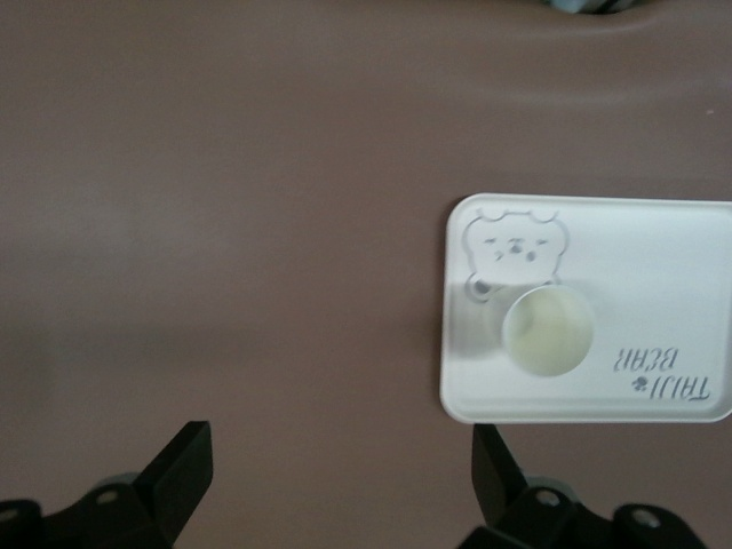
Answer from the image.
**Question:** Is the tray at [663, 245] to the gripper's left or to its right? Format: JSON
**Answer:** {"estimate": "right"}

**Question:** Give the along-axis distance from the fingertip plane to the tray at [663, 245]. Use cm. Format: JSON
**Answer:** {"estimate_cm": 28}

